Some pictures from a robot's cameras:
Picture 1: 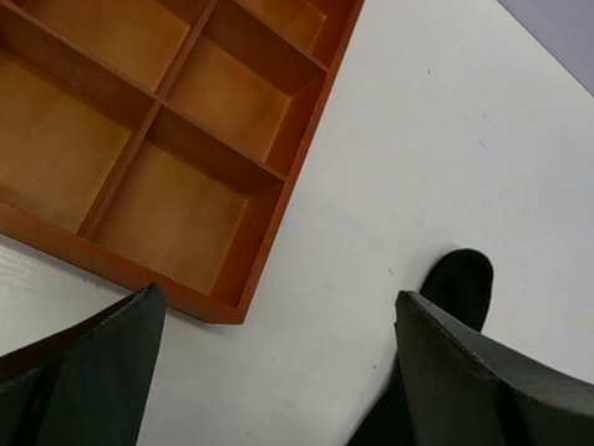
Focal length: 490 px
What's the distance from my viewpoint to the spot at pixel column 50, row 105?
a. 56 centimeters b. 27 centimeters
b. 27 centimeters

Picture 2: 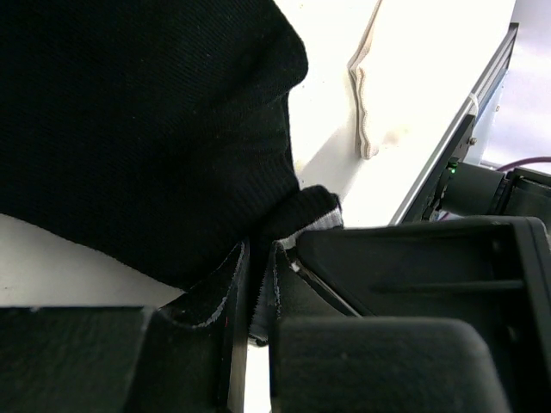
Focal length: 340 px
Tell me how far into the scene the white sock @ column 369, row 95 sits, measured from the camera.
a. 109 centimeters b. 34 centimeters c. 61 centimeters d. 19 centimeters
d. 19 centimeters

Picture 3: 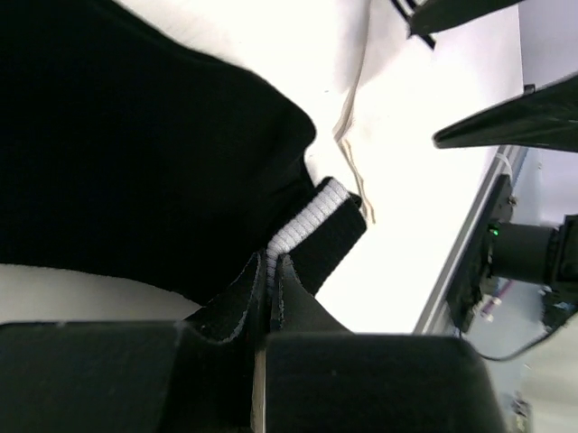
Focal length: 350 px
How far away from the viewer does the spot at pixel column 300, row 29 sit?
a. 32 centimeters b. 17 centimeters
b. 17 centimeters

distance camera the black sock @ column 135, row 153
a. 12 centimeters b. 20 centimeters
a. 12 centimeters

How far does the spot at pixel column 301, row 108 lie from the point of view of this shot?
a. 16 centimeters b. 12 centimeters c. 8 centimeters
a. 16 centimeters

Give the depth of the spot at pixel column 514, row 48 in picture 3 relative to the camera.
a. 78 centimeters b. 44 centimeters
b. 44 centimeters

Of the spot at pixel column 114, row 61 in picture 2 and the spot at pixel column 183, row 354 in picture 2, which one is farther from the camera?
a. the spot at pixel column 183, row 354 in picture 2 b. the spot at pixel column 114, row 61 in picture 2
b. the spot at pixel column 114, row 61 in picture 2

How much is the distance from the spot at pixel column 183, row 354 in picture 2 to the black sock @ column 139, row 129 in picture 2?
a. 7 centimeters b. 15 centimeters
a. 7 centimeters

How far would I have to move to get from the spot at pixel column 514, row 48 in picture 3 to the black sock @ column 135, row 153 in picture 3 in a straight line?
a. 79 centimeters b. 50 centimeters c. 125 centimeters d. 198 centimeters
b. 50 centimeters

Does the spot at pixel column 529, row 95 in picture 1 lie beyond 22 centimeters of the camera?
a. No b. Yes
b. Yes

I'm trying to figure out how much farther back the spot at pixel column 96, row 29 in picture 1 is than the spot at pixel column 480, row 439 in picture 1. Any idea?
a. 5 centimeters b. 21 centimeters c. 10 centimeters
b. 21 centimeters

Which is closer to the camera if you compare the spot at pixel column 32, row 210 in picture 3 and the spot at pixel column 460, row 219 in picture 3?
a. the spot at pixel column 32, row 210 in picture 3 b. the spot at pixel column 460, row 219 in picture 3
a. the spot at pixel column 32, row 210 in picture 3

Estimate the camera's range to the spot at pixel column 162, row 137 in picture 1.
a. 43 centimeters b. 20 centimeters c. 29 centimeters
c. 29 centimeters

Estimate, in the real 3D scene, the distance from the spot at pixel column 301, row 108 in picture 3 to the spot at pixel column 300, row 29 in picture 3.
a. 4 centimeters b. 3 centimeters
a. 4 centimeters

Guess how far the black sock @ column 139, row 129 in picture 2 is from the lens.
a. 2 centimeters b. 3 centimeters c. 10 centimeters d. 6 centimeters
c. 10 centimeters

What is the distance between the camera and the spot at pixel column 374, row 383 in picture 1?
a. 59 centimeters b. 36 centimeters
b. 36 centimeters

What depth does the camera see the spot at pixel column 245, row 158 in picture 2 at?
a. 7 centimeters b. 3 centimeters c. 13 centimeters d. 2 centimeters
c. 13 centimeters

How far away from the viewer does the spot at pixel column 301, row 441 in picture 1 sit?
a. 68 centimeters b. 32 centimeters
b. 32 centimeters

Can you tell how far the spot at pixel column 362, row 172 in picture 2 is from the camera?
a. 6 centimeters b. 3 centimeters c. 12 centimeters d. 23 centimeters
d. 23 centimeters

